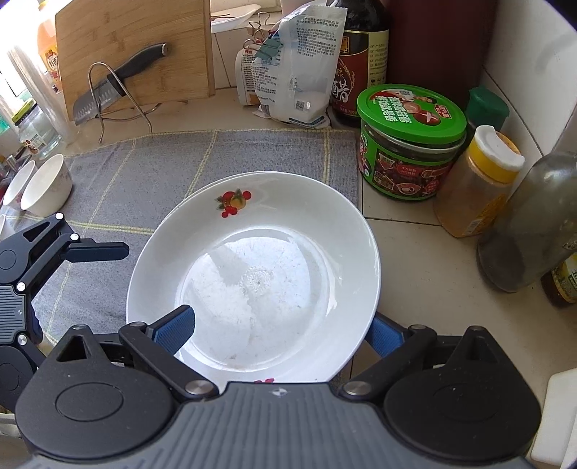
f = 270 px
How far into the scene is the surface at <255, 343>, counting from the camera? Answer: Maybe 6.1 inches.
distance from camera to the pale tiled counter at pixel <406, 252>? Answer: I'd estimate 8.6 inches.
How far back from the lens is the grey checked cloth mat at pixel <173, 163>? Answer: Looks like 12.5 inches.
I want to know how far the wooden cutting board at pixel <133, 51> is from the green-lidded jar at pixel <412, 140>. Answer: It comes to 14.8 inches.
Along the viewing direction, how far away is the clipped white bag at pixel <296, 68>? Answer: 9.7 inches or so.
Say which is nearer to the lens: the dark vinegar bottle at pixel <360, 58> or the wooden cutting board at pixel <133, 51>. Answer: The dark vinegar bottle is closest.
